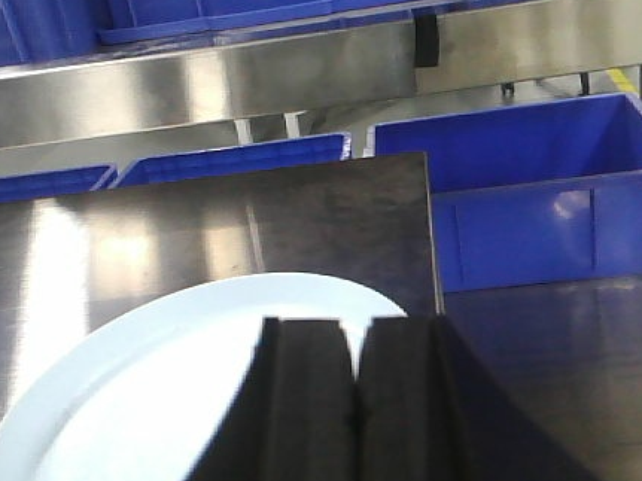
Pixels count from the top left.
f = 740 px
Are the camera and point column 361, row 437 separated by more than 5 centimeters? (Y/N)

Y

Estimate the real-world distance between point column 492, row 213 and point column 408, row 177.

59.3 centimeters

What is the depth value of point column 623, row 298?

108.1 centimeters

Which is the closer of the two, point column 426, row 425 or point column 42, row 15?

point column 426, row 425

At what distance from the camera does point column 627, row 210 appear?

107.8 centimeters

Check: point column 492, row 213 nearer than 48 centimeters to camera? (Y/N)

N

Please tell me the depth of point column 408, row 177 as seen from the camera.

53.3 centimeters

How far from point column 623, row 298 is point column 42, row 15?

85.6 centimeters

